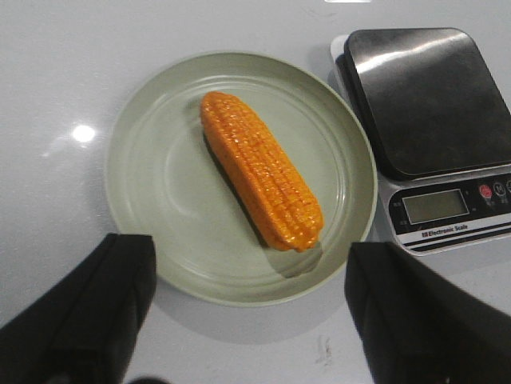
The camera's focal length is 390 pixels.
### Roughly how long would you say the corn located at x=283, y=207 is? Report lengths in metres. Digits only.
0.135

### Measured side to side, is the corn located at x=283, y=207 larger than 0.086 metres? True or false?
False.

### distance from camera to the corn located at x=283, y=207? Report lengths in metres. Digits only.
0.253

